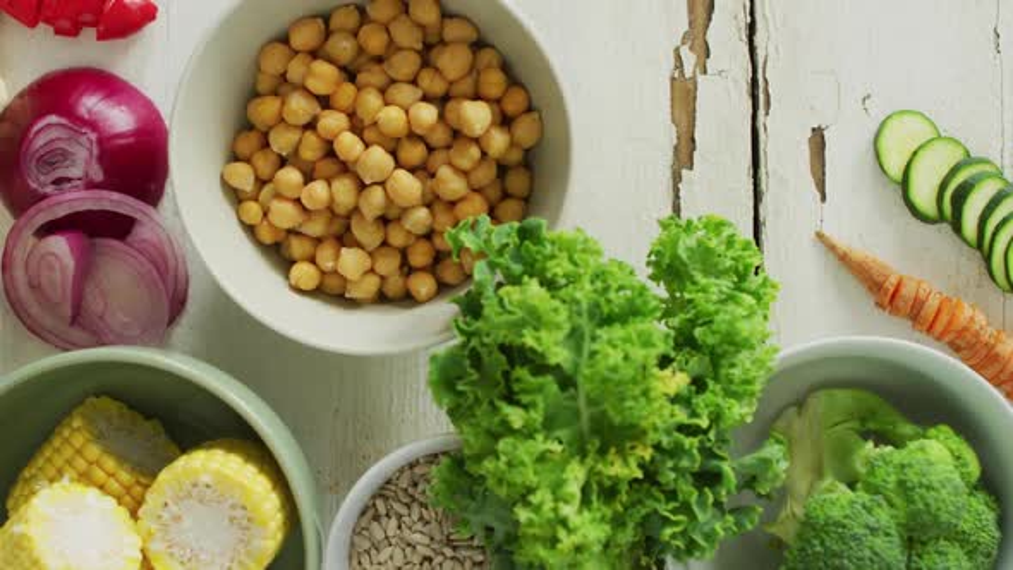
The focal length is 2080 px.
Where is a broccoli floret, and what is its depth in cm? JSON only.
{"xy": [833, 443], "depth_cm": 76.4}
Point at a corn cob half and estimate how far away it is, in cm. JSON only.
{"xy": [100, 454], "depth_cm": 74.9}
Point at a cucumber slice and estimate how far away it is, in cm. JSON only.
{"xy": [929, 175], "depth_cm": 80.2}
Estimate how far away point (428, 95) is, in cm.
76.7
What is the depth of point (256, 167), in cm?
77.0
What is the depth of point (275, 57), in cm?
76.2
